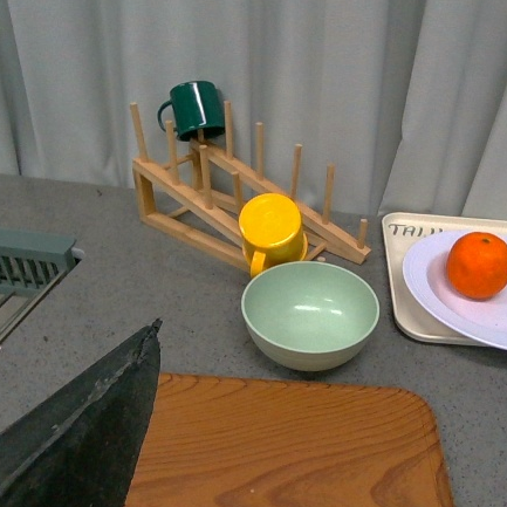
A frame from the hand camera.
the wooden board at (283, 461) side relative to gripper (left/right) ... left
the wooden board at (283, 461) forward offset from the fingertips along the gripper's pointing direction (m) ... 0.162
